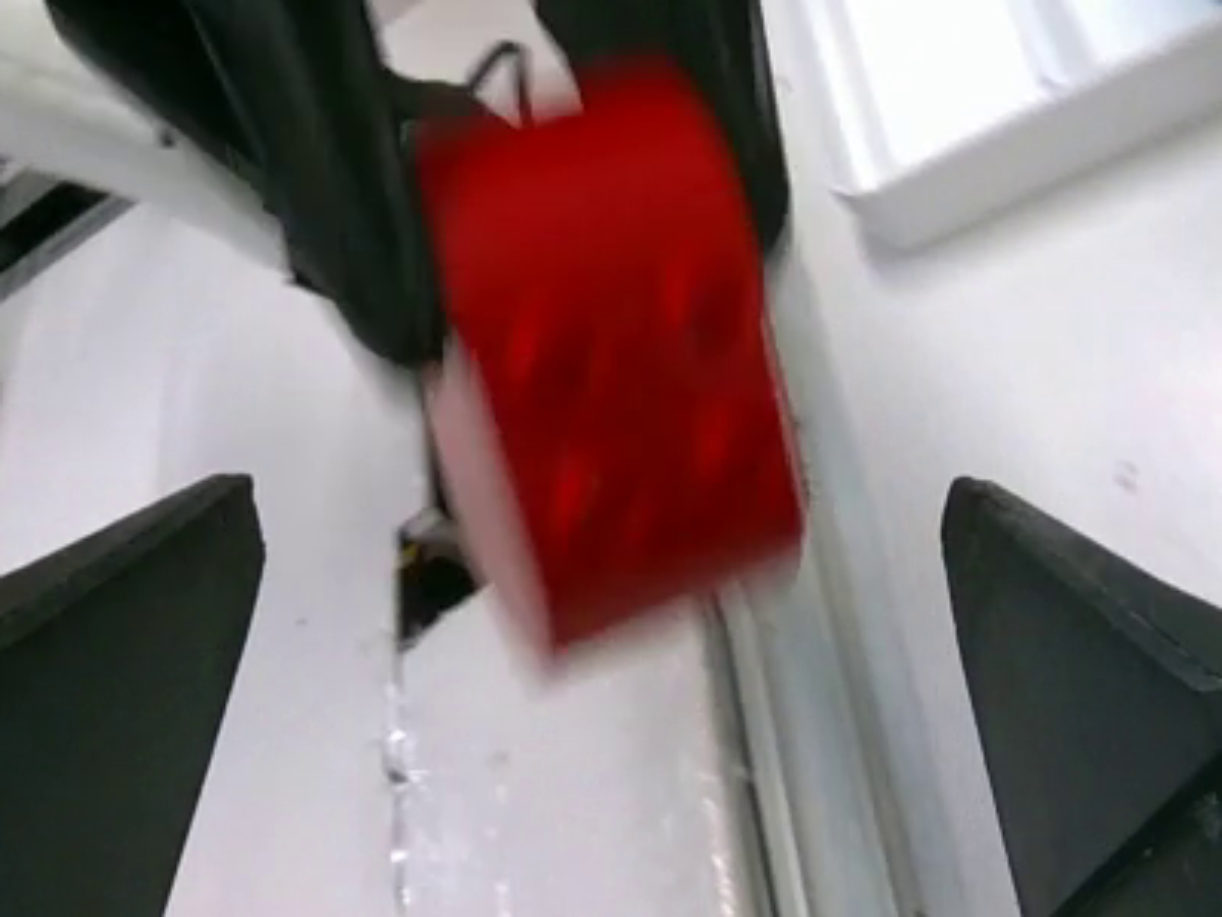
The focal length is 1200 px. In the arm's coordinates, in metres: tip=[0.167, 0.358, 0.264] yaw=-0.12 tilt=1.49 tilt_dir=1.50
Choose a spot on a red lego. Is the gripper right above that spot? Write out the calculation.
Red lego: at (606, 420)
Where the gripper would land: (596, 506)
Gap right in the image ≈ 0.020 m
Gap up in the image ≈ -0.008 m (measured parallel to the ground, though from here the point appears above the landing spot)
Image right, in the arm's axes = (cos(yaw), sin(yaw)) = (cos(-0.12), sin(-0.12)) = (0.993, -0.120)
Image up, in the arm's axes = (-sin(yaw), cos(yaw)) = (0.120, 0.993)
Move = gap right × image right + gap up × image up = 0.020 × (0.993, -0.120) + (-0.008) × (0.120, 0.993) = (0.019, -0.010) m
Target = tip + move = (0.167, 0.358) + (0.019, -0.010) = (0.186, 0.348) m
Distance to move = √(0.019² + (-0.010)²) = 0.021 m
Lined up (within 0.02 m)? 0.021 ≥ 0.02, so no
